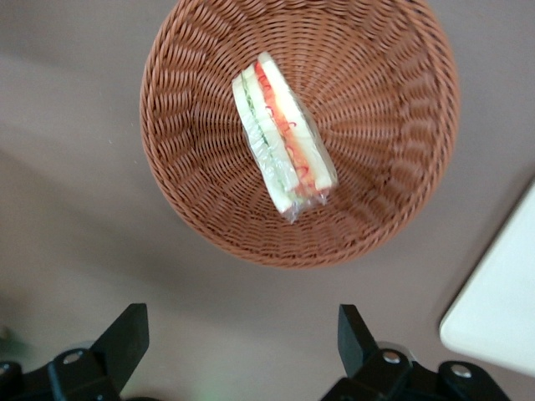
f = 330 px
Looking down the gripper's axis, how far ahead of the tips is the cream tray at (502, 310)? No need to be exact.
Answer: 224 millimetres
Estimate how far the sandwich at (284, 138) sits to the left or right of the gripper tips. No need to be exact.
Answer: right: 25 millimetres
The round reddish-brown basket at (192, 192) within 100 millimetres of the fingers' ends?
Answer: no
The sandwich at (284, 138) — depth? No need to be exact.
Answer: 258 millimetres
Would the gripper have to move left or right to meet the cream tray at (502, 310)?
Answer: right
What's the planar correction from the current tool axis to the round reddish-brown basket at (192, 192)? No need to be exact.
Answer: left: 70 millimetres / up: 34 millimetres
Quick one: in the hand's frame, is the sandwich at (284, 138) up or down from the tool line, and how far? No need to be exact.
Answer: up: 88 millimetres
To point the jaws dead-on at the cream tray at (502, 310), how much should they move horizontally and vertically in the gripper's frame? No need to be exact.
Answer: right: 307 millimetres / down: 120 millimetres
